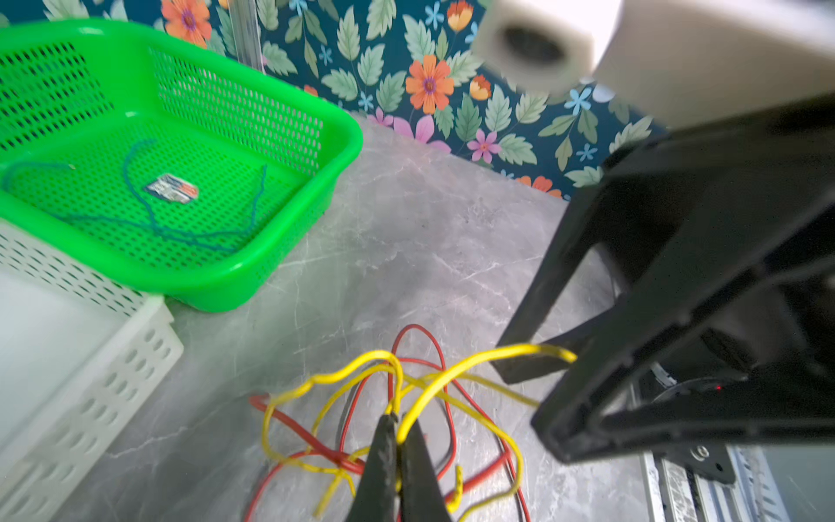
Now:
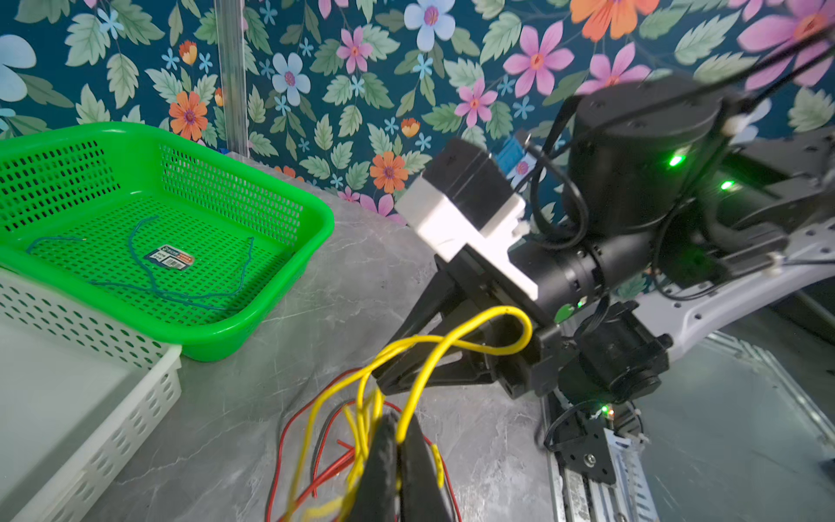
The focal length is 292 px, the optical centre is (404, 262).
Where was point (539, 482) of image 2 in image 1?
[629, 475]
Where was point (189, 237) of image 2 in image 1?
[194, 165]
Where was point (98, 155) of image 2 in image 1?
[79, 63]
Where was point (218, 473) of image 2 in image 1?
[227, 448]
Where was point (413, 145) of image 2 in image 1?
[462, 43]
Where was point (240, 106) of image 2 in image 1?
[248, 7]
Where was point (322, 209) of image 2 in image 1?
[346, 122]
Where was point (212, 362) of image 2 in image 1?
[221, 313]
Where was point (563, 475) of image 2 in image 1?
[660, 468]
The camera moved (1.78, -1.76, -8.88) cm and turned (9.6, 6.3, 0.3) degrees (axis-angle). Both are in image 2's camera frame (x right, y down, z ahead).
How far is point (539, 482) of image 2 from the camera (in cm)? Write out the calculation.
Match in image 1: (629, 475)
Lens distortion: small, but non-square pixels can throw off triangulation
Estimated depth ≈ 33.8 cm
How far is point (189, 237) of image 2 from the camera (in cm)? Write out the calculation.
Match in image 1: (194, 165)
Lens distortion: small
Without the rotation = (194, 165) rotated by (-9.6, -6.3, -0.3) degrees = (151, 212)
Shift in x = 151 − 189 = -38 px
Pixels from centre = 151 − 404 = -253 px
Depth = (focal length × move right − pixels from centre × move ahead) / shift = (292 × 1.78 − (-253) × (-8.88)) / (-38) = (519.76 − 2246.64) / (-38) = -1726.88 / (-38) = 45.4 cm
